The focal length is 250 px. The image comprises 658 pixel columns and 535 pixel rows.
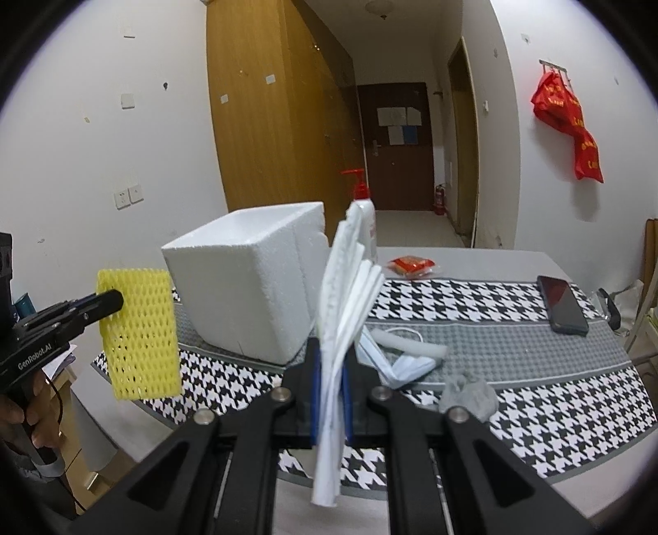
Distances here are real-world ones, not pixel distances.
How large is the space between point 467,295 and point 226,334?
1.245 ft

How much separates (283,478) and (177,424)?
0.146m

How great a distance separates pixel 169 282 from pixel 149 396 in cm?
10.8

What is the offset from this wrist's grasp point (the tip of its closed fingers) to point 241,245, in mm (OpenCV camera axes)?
(-85, -69, 98)

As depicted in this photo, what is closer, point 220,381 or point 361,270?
point 361,270

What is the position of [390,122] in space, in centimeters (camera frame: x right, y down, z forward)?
(90.7, -233.9, 315.5)

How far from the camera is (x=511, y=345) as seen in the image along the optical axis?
0.264 metres

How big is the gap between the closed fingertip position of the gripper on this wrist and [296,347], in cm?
19.4

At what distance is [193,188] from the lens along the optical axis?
1326 millimetres

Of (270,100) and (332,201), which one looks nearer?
(270,100)

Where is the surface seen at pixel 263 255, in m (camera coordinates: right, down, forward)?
(-0.063, -0.023, 0.236)

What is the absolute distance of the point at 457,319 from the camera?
0.332 m

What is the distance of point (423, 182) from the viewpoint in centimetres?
347.1

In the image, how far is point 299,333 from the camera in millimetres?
316

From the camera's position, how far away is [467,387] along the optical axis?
211 millimetres

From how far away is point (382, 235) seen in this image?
288.1 centimetres

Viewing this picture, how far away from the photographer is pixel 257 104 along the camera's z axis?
1241 mm

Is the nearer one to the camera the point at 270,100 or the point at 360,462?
the point at 360,462

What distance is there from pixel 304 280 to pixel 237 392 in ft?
0.543

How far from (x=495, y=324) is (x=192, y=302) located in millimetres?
429

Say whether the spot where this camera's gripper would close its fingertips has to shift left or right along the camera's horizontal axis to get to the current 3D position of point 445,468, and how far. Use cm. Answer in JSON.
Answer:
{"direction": "right", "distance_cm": 3.3}

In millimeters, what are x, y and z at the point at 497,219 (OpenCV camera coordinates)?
(1123, -403, 1382)

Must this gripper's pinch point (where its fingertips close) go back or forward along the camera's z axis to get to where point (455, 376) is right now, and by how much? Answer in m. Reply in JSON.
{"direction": "forward", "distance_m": 0.083}

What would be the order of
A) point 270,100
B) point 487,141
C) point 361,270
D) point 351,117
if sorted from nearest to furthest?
point 361,270, point 270,100, point 487,141, point 351,117

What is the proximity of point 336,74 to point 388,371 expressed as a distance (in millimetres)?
2939

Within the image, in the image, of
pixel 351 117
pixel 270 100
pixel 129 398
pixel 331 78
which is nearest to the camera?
pixel 129 398

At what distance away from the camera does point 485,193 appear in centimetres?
158.6
